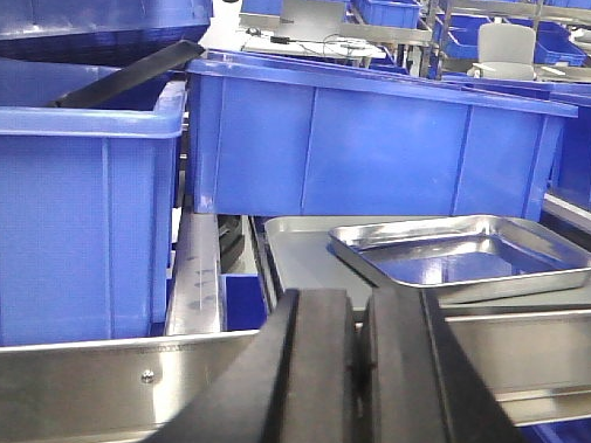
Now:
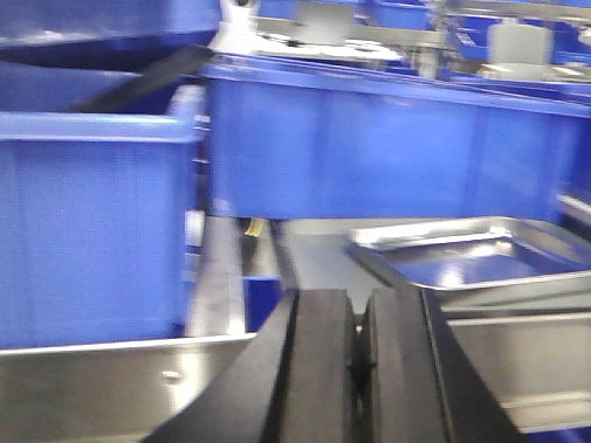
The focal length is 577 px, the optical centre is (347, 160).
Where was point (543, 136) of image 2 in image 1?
[529, 135]
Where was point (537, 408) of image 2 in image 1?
[516, 403]
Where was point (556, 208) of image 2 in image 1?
[539, 207]
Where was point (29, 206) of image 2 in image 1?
[8, 201]
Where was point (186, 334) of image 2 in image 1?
[165, 333]
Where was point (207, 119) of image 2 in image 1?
[186, 115]
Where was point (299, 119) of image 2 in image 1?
[284, 116]
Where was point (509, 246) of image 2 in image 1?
[492, 243]
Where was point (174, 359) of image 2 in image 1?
[153, 358]
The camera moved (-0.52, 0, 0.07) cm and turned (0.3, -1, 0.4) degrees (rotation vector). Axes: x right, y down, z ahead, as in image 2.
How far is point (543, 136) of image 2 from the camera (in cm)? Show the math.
Match in image 1: (529, 135)
Lens distortion: small
With the camera's turn undone = (529, 135) rotated by (-0.3, 1, -0.4) degrees = (540, 137)
Parallax in x = 540 - 543 = -3 px, too small to triangulate
Depth ≈ 73.6 cm
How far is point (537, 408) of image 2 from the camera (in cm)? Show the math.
Match in image 1: (516, 403)
Lens distortion: small
With the camera's turn undone = (516, 403) rotated by (-0.3, 1, -0.4) degrees = (529, 407)
Parallax in x = 529 - 537 = -8 px, too small to triangulate
Depth ≈ 46.6 cm
